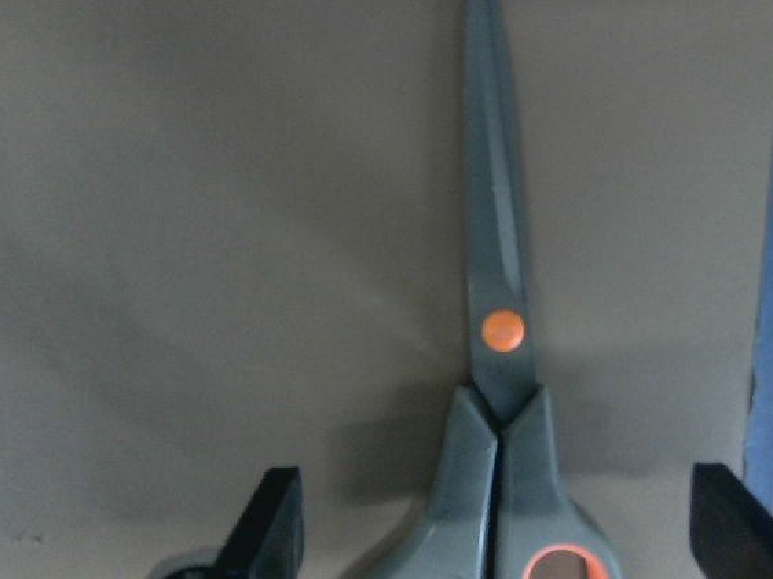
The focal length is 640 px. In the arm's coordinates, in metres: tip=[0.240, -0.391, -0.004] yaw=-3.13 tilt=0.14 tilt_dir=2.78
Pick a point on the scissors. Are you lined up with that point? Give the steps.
Scissors: at (498, 517)
Spot straight below the gripper: (491, 480)
Gap right in the image ≈ 0.001 m
Gap up in the image ≈ -0.009 m
Image right, in the arm's axes = (cos(yaw), sin(yaw)) = (cos(-3.13), sin(-3.13)) = (-1.000, -0.012)
Image up, in the arm's axes = (-sin(yaw), cos(yaw)) = (0.012, -1.000)
Move = gap right × image right + gap up × image up = 0.001 × (-1.000, -0.012) + (-0.009) × (0.012, -1.000) = (-0.001, 0.009) m
Goal = tip + move = (0.240, -0.391) + (-0.001, 0.009) = (0.239, -0.382) m
Length of the move = √((-0.001)² + 0.009²) = 0.009 m
Lined up (within 0.02 m)? 0.009 < 0.02, so yes
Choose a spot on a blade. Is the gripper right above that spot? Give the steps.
Blade: at (504, 380)
Spot straight below the gripper: (491, 480)
Gap right in the image ≈ 0.003 m
Gap up in the image ≈ 0.026 m
Image right, in the arm's axes = (cos(yaw), sin(yaw)) = (cos(-3.13), sin(-3.13)) = (-1.000, -0.012)
Image up, in the arm's axes = (-sin(yaw), cos(yaw)) = (0.012, -1.000)
Move = gap right × image right + gap up × image up = 0.003 × (-1.000, -0.012) + 0.026 × (0.012, -1.000) = (-0.003, -0.026) m
Goal = tip + move = (0.240, -0.391) + (-0.003, -0.026) = (0.237, -0.417) m
Length of the move = √((-0.003)² + (-0.026)²) = 0.026 m
Lined up (within 0.02 m)? 0.026 ≥ 0.02, so no
